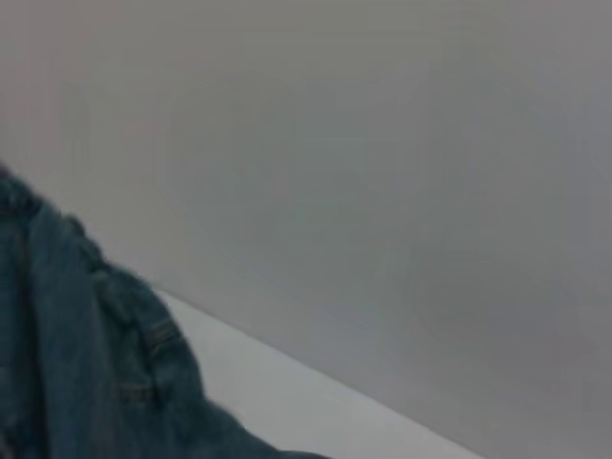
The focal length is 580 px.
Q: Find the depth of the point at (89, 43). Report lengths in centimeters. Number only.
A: 52.1
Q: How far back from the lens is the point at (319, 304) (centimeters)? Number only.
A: 43.6
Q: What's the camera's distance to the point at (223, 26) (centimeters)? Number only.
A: 41.5
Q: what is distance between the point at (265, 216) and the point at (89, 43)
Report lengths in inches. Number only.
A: 9.3
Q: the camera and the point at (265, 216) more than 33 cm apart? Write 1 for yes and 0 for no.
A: 1
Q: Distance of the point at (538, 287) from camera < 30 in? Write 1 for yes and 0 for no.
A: 1
